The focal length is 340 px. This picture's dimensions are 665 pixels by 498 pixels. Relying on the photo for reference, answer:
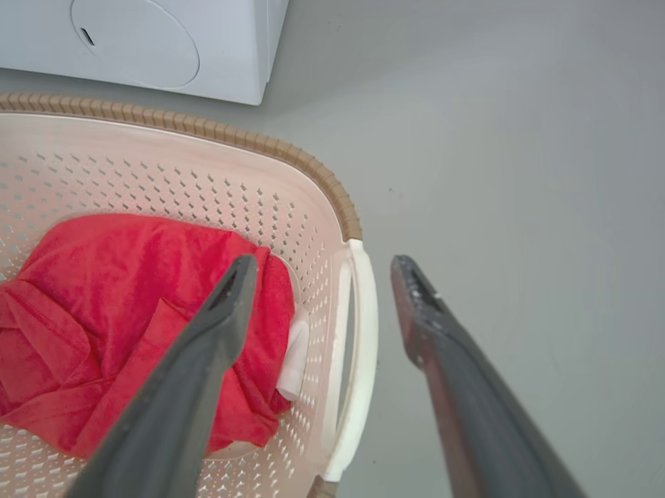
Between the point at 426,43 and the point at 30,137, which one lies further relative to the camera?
the point at 426,43

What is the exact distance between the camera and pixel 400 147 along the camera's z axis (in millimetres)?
455

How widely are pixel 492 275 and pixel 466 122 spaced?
0.226 m

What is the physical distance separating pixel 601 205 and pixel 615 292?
0.123 metres

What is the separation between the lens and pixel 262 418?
0.870 feet

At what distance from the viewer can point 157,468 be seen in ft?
0.198

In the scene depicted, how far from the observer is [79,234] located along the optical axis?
0.984 ft

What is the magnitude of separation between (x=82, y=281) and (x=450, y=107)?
0.498m

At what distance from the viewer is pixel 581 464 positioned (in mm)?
322

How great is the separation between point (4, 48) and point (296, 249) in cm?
38.7

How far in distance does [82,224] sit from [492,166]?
0.482m

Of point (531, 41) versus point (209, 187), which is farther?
point (531, 41)

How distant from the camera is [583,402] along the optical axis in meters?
0.352

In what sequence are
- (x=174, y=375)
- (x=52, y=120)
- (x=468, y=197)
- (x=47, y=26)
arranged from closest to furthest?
(x=174, y=375), (x=52, y=120), (x=47, y=26), (x=468, y=197)

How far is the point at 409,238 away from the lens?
15.98 inches

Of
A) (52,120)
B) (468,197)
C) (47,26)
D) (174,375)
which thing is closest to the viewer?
(174,375)

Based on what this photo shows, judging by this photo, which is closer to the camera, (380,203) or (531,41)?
(380,203)

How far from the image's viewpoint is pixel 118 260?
11.75 inches

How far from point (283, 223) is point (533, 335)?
0.300 metres

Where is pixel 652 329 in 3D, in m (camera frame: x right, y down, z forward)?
(0.373, 0.094, 0.403)

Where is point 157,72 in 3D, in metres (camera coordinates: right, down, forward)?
(-0.187, -0.189, 0.352)

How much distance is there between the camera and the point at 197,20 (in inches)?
11.52

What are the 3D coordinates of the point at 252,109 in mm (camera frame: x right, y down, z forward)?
(-105, -182, 439)
